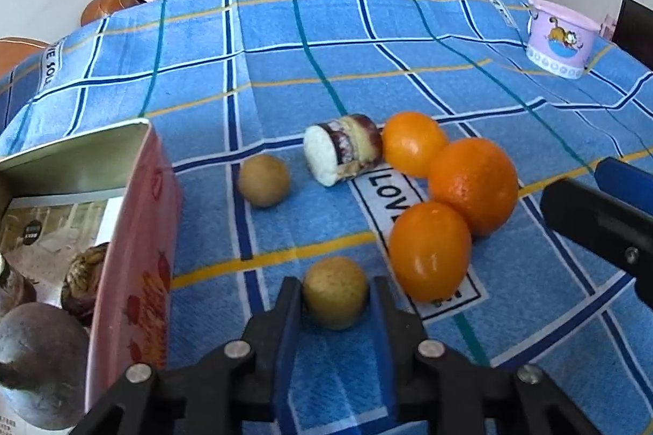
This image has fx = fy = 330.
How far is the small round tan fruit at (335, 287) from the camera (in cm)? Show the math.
True span ≈ 2.7 cm
Opposite edges: (335, 256), (335, 330)
Apparent span = 330 − 256 = 74 px
Distance from the camera = focal length × true span ÷ apparent span = 330 × 2.7 ÷ 74 = 12.0 cm
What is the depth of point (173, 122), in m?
0.218
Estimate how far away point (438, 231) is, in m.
0.120
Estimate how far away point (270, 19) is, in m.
0.313
